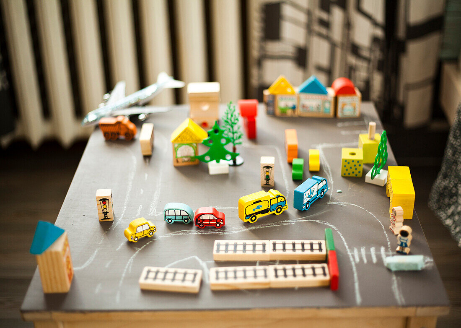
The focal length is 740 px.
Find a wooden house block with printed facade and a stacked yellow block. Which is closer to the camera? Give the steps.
Wooden house block with printed facade: at (52, 258), depth ≈ 70.7 cm
Stacked yellow block: at (400, 190), depth ≈ 80.1 cm
Comparison: 70.7 < 80.1
Answer: wooden house block with printed facade
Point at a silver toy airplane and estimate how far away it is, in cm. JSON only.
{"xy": [128, 101], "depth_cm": 105.7}
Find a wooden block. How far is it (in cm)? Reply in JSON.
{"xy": [170, 279], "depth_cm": 72.5}
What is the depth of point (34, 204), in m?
1.259
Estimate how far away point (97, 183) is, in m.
0.894
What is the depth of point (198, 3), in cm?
124.9
